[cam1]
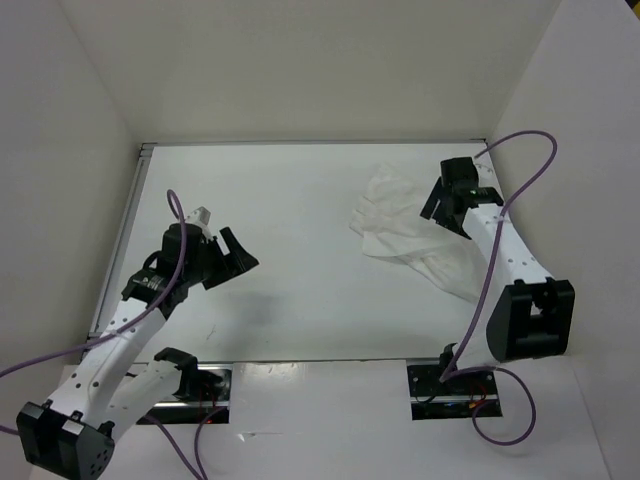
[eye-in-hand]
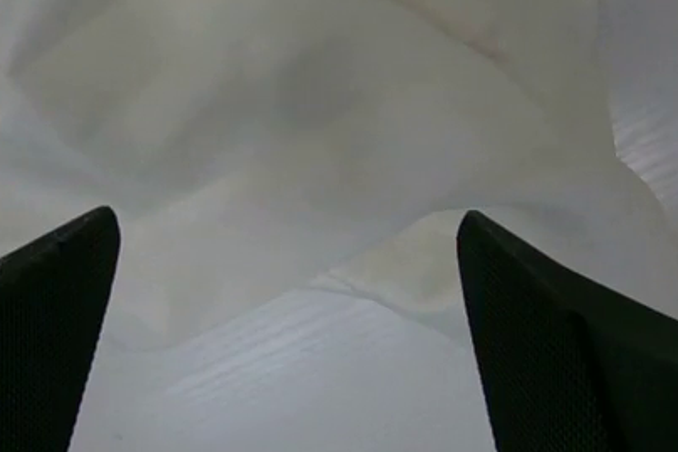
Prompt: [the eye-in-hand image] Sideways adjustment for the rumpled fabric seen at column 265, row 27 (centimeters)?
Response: 1.4 left

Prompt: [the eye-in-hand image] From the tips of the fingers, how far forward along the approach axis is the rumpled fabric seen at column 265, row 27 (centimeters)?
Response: 12.4

